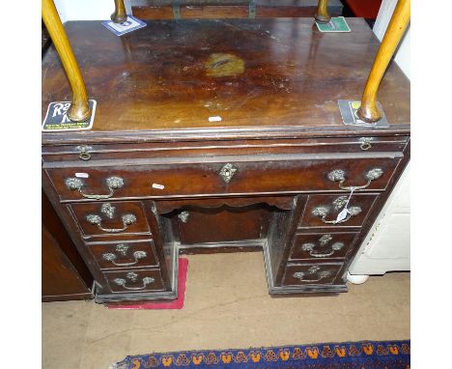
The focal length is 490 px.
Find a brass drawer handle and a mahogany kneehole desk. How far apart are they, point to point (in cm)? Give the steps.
Brass drawer handle: pixel (80, 184), depth ≈ 106.2 cm
Mahogany kneehole desk: pixel (225, 155), depth ≈ 105.1 cm
Gap across the image ≈ 32.3 cm
Depth gap = 106.2 - 105.1 = 1.1 cm
Total distance = √(gap across the image² + depth gap²) = √(32.3² + 1.1²) = 32.3 cm
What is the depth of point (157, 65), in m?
1.14
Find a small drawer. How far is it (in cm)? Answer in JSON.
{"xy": [110, 218], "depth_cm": 116.3}
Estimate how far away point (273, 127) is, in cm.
100.5
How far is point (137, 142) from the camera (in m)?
1.00
